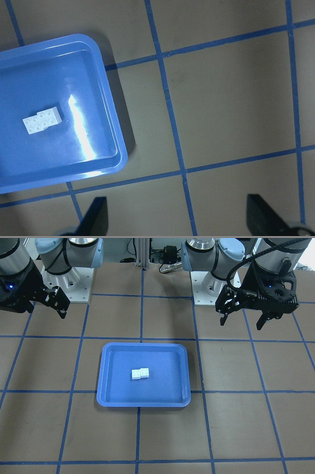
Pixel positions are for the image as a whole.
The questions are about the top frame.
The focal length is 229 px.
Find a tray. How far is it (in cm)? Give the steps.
Location: (116, 137)
Edge pixels: (38, 43), (65, 182)
Span in pixels = √((65 − 38)² + (182 − 43)²) = 142 px
True span ≈ 26.8 cm
Depth = focal length × true span / span in pixels = 229 × 26.8 / 142 = 43.2 cm
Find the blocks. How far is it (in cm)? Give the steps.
Location: (43, 120)
Edge pixels: (26, 128), (59, 113)
Span in pixels = √((59 − 26)² + (128 − 113)²) = 36 px
True span ≈ 6.8 cm
Depth = focal length × true span / span in pixels = 229 × 6.8 / 36 = 43.3 cm
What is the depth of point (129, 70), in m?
0.432
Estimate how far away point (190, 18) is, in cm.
40.7
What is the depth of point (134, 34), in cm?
41.6
